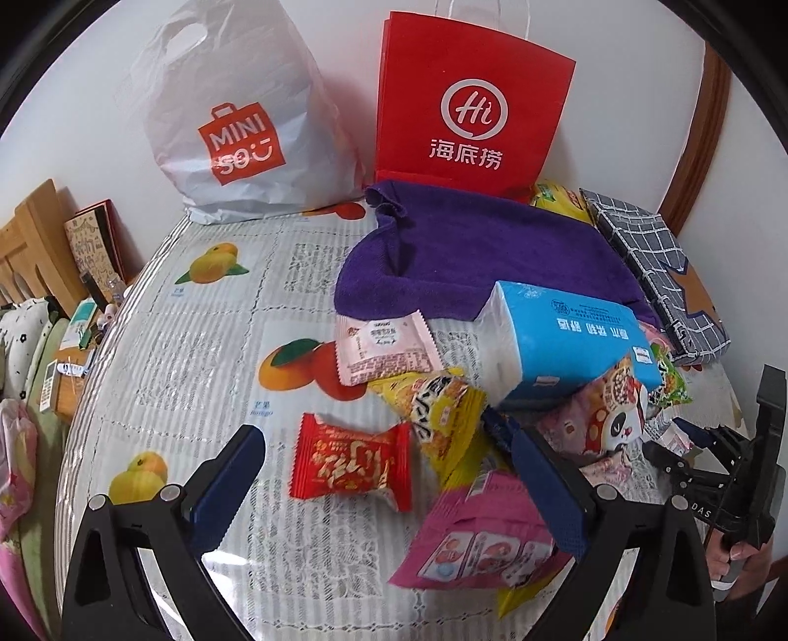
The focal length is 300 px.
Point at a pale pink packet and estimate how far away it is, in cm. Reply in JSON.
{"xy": [384, 348], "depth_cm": 21.7}
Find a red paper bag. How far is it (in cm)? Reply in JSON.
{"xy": [469, 98], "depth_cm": 26.4}
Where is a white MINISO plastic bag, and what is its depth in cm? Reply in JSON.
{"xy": [242, 119], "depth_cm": 22.8}
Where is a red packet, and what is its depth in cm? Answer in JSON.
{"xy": [335, 459], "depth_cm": 16.1}
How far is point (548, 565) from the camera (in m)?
0.100
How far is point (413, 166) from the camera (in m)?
0.346
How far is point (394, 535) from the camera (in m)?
0.153
